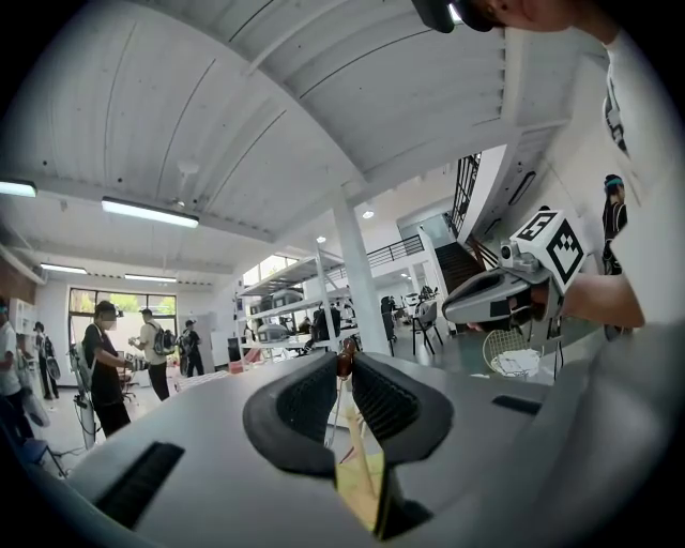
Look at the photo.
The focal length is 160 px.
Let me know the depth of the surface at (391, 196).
7931 millimetres
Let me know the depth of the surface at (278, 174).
1688 millimetres
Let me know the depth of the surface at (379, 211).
8267 millimetres
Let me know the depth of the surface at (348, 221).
1970 millimetres
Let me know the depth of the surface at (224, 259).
3290 millimetres
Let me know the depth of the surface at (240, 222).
2296 millimetres
